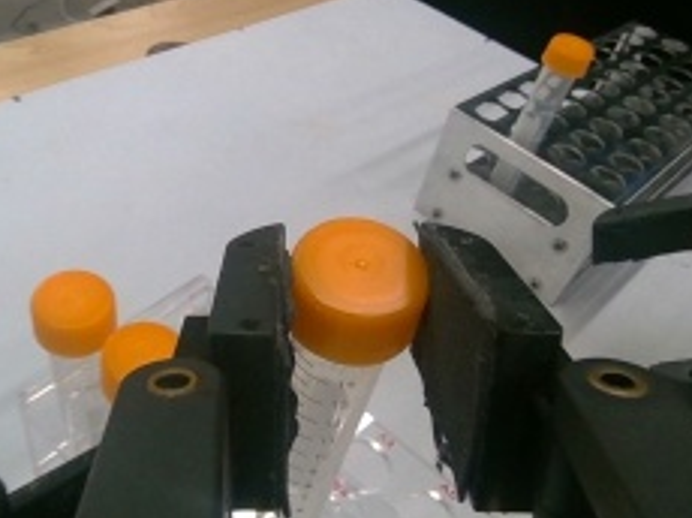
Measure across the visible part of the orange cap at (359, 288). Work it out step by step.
Real span: about 2.2 cm
Endpoints: (359, 221), (359, 362)
Span in pixels = 362 - 221 = 141 px
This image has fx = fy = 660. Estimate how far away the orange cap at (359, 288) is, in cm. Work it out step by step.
Depth = focal length * real span / span in pixels = 660 * 2.2 / 141 = 10.3 cm
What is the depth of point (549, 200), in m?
0.343
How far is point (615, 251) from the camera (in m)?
0.253
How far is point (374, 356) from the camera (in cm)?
10.0
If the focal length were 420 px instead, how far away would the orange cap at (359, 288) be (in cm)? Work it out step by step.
Depth = focal length * real span / span in pixels = 420 * 2.2 / 141 = 6.6 cm
